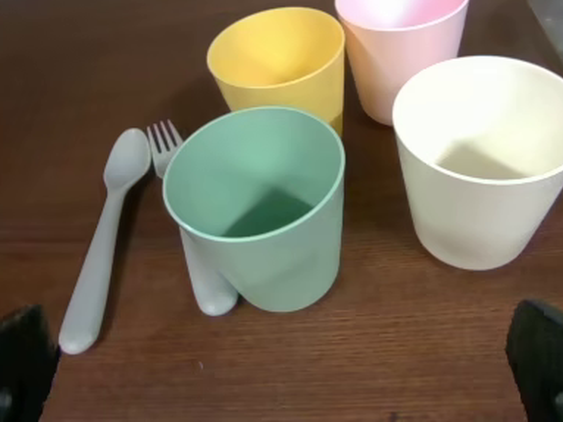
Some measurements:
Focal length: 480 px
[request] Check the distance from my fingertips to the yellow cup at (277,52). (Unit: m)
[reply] 0.227 m
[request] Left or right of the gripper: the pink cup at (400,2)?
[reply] Right
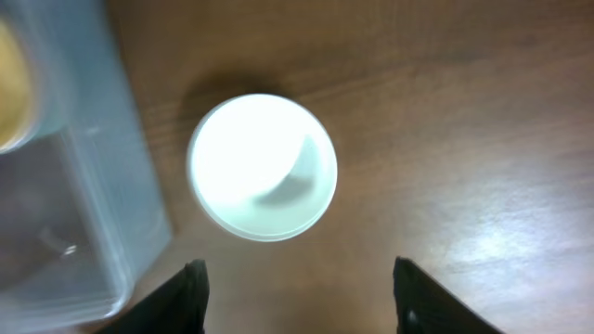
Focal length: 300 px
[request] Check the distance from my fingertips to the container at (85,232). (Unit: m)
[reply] 0.339 m
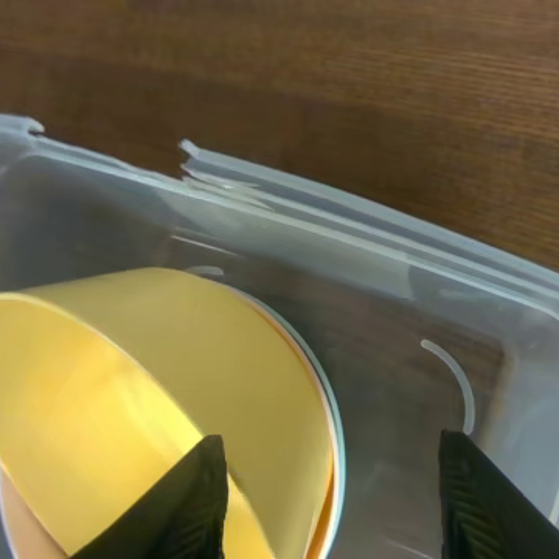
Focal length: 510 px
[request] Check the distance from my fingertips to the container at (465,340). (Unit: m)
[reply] 0.116 m
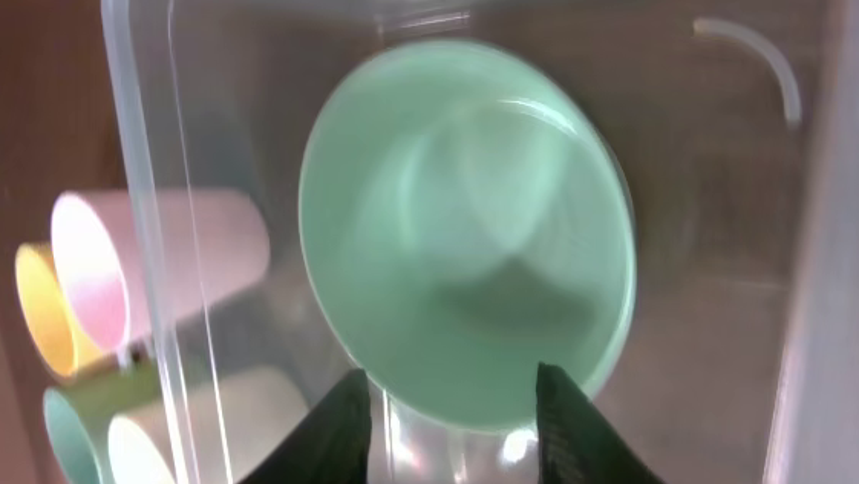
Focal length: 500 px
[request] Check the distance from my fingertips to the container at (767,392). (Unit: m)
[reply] 0.118 m
